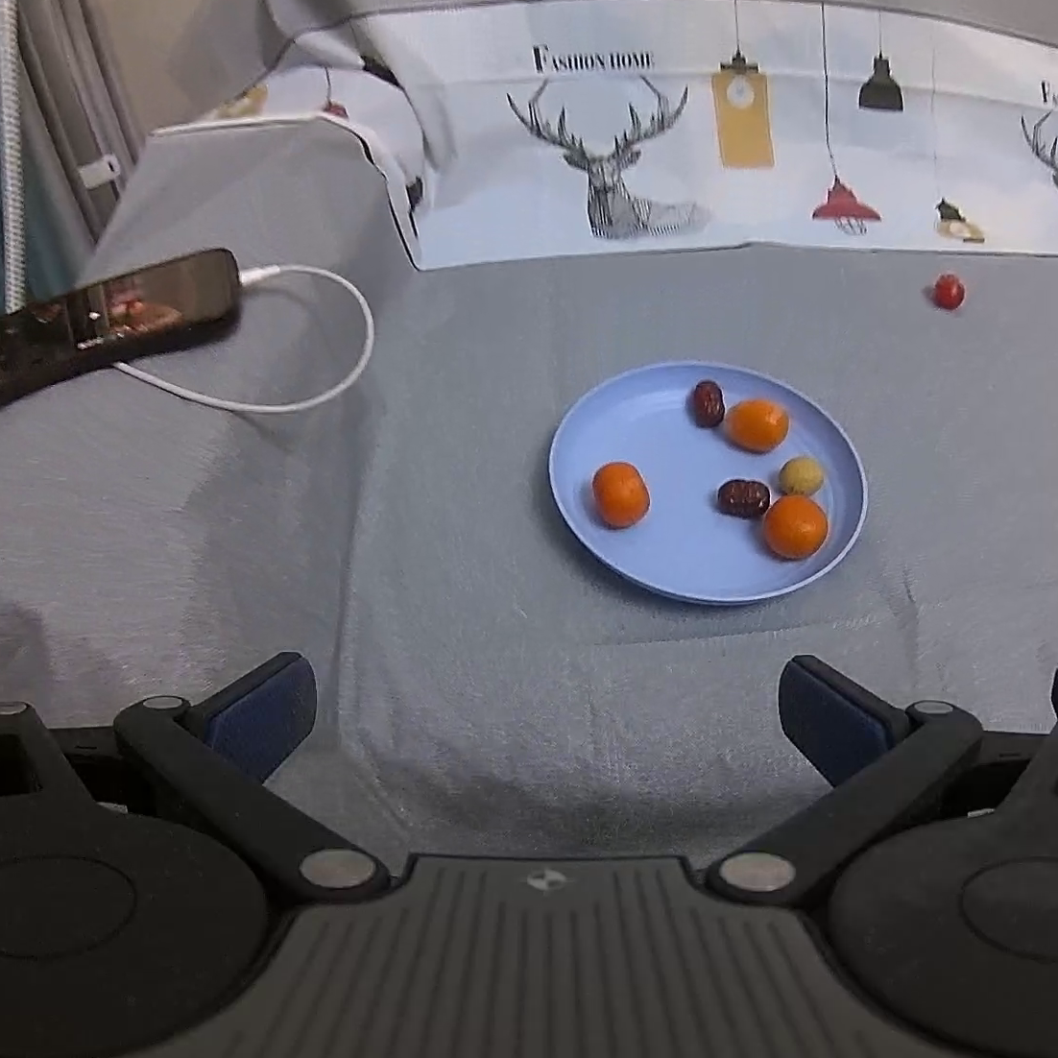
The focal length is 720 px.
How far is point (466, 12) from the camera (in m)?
0.592
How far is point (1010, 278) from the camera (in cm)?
59.2
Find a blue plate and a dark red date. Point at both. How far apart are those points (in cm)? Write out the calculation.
Blue plate: pixel (687, 551), depth ≈ 40.8 cm
Dark red date: pixel (746, 499), depth ≈ 41.4 cm
Gap in the image plane ≈ 4.7 cm
Depth gap = 41.4 - 40.8 = 0.6 cm
Distance = sqrt(gap in the image plane^2 + depth gap^2) = sqrt(4.7^2 + 0.6^2) = 4.7 cm
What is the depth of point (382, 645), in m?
0.379
